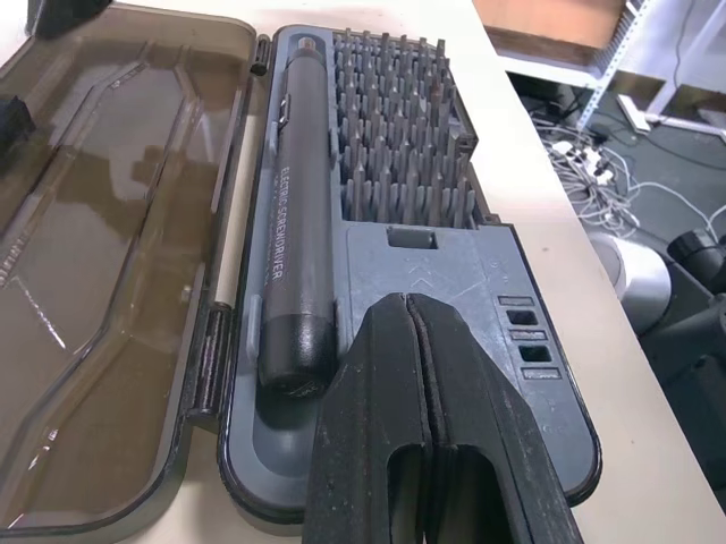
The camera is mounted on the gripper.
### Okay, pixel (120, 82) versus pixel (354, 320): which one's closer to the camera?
pixel (354, 320)

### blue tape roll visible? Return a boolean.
false

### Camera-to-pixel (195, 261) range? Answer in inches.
4.9

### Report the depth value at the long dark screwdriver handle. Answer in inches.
4.3

